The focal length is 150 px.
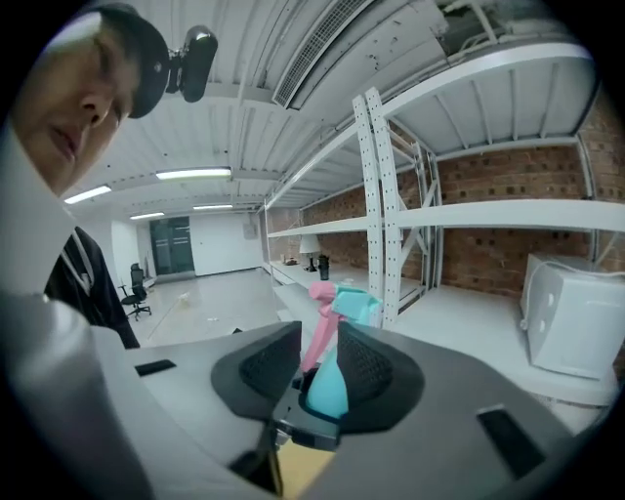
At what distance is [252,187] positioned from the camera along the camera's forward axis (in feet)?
13.601

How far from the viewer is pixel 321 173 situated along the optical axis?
3.515 ft

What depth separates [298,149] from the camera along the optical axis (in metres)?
2.341

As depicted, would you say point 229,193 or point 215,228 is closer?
point 229,193

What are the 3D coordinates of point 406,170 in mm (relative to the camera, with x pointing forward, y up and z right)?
(916, 607, 675)

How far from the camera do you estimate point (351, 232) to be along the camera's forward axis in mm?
1607

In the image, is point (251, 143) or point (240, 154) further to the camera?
point (240, 154)

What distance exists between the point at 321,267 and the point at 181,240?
6.728m

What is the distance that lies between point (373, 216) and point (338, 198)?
128.2 cm

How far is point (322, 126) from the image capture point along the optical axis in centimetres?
155.8

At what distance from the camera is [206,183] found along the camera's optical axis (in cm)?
312.6

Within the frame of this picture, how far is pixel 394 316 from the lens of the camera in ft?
1.665

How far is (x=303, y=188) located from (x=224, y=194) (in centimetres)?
430.2

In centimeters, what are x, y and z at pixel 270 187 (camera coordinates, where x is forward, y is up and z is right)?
(422.3, 199.9, -141.9)

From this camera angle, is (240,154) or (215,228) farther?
(215,228)

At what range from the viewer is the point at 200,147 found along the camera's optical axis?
172.3 cm

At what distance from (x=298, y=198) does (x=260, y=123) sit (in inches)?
47.02
